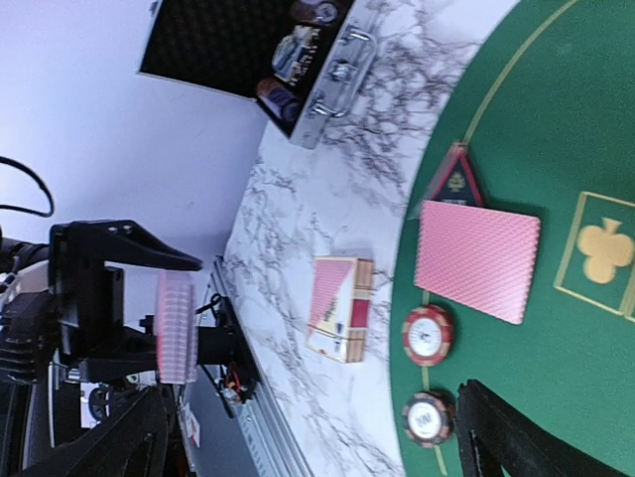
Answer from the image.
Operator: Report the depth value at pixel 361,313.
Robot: 282 millimeters.
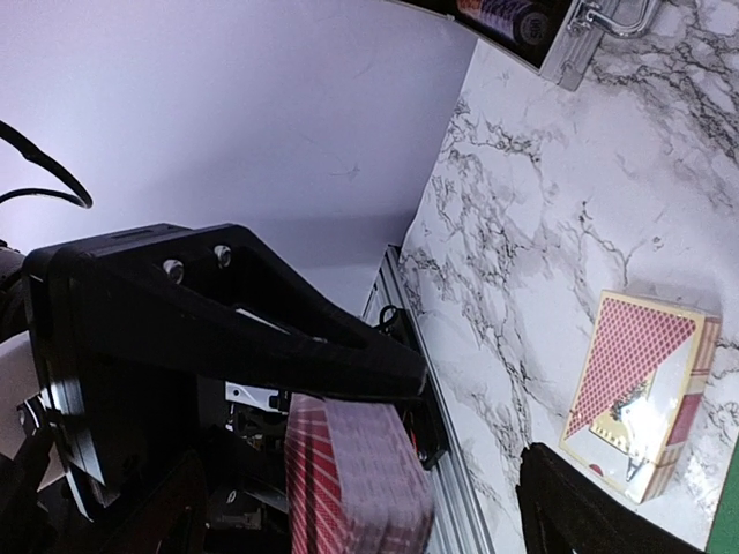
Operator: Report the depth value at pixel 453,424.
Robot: 343 millimeters.
